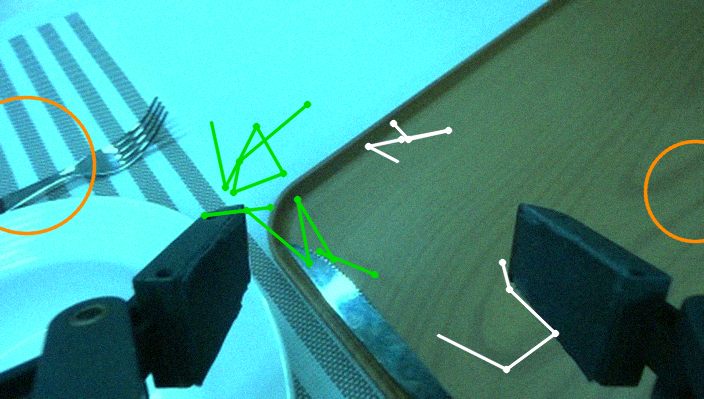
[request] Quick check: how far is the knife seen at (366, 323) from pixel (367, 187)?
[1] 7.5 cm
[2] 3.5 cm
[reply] 1
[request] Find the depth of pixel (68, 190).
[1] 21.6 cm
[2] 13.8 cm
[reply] 1
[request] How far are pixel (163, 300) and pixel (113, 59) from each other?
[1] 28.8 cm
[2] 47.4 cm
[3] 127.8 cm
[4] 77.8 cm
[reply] 1
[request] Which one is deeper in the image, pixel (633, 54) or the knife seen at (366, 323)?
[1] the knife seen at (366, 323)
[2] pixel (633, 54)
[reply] 2
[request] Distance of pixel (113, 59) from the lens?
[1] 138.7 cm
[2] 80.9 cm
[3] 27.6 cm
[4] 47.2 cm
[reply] 3
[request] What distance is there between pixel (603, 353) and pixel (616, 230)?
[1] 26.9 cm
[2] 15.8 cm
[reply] 2
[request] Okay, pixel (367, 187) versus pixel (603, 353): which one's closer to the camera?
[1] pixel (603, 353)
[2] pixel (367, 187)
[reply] 1
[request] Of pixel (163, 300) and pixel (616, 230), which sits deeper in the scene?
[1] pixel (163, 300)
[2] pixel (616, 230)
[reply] 2
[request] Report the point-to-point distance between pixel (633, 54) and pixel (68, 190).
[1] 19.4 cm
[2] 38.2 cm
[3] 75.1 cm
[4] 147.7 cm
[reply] 2
